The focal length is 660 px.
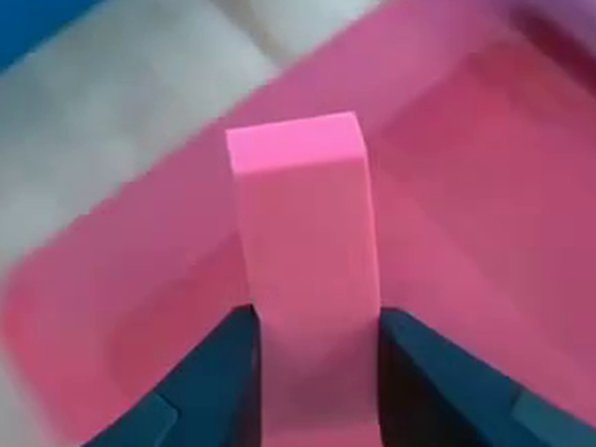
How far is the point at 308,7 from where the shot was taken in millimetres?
326

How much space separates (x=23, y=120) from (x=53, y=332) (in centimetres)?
12.6

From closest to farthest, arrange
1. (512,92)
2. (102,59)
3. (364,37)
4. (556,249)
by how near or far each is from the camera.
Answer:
1. (364,37)
2. (556,249)
3. (512,92)
4. (102,59)

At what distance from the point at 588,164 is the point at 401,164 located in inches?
3.09

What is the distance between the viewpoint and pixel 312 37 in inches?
12.55

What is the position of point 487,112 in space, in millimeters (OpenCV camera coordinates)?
(84, -49, 296)

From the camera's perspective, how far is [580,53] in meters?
0.298

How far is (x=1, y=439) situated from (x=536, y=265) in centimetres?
22.6

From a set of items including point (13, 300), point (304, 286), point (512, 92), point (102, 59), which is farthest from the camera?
point (102, 59)

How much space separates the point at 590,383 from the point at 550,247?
55 millimetres

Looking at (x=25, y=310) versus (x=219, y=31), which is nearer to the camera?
(x=25, y=310)

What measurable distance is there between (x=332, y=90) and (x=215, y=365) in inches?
7.45

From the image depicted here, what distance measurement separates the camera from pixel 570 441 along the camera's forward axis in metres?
0.065

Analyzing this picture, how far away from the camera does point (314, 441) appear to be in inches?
4.19

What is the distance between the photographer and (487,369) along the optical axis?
0.083 metres

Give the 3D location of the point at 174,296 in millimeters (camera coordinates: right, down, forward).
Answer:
(-52, 30, 272)

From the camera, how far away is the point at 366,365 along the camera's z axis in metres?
0.104

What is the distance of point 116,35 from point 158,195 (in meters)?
0.139

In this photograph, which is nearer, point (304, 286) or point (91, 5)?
point (304, 286)

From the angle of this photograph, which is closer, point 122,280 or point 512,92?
point 122,280

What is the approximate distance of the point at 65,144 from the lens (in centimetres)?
30.5

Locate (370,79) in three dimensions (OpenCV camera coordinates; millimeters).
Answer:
(29, -58, 268)

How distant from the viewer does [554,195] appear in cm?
27.9
